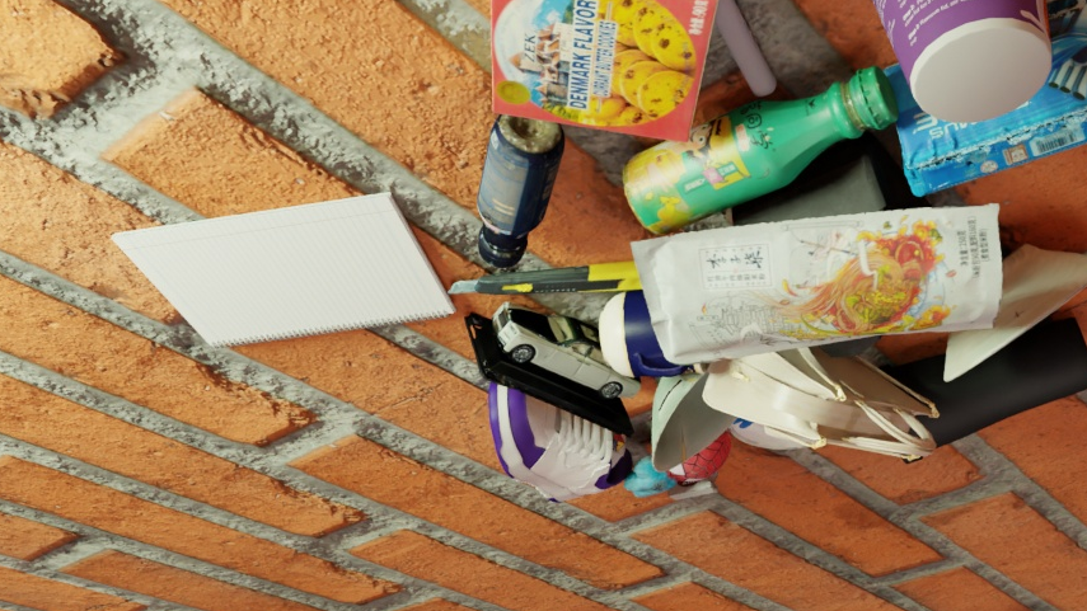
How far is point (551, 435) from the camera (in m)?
1.215
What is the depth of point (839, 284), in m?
0.870
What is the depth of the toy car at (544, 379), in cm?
113.2
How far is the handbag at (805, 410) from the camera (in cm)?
108.5
